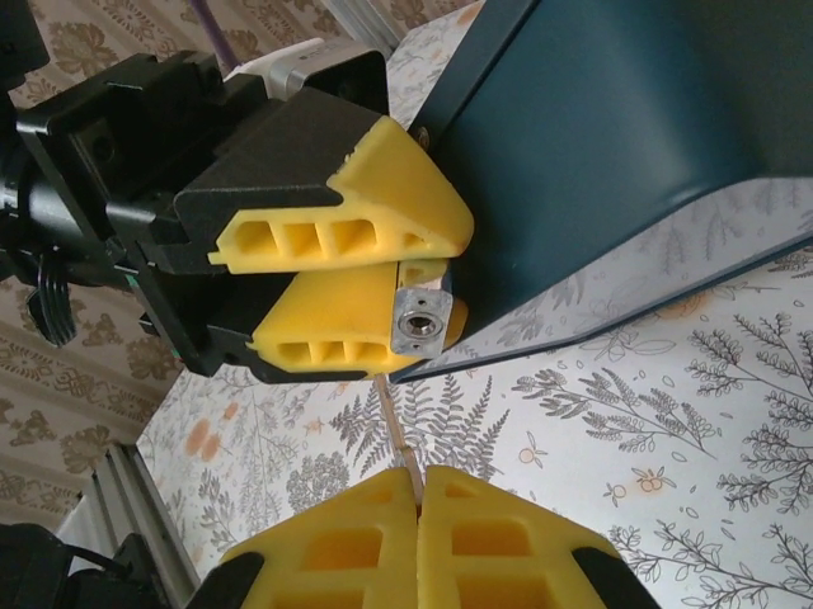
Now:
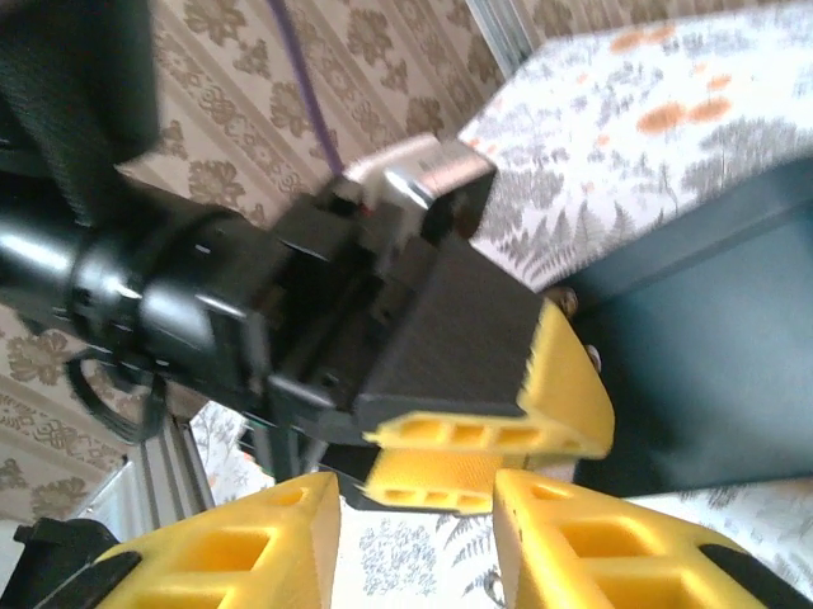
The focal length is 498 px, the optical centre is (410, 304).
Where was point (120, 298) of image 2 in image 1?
out of view
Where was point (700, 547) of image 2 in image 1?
on the gripper
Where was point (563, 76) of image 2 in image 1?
[422, 55]
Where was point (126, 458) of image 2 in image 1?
[81, 496]
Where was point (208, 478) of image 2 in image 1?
[157, 485]
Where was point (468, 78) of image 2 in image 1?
hidden
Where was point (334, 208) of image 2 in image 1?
moved
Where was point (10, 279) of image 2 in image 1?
out of view
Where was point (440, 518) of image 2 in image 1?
[349, 441]
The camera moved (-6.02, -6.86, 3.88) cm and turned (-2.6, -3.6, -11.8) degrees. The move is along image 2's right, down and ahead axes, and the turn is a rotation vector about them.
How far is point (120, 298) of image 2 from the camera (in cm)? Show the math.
Match in image 1: out of view, so can't triangulate
Depth by eye ≈ 13.0 cm
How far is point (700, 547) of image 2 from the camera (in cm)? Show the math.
Match in image 1: it moves with the camera, so can't triangulate
Depth by eye ≈ 6.2 cm
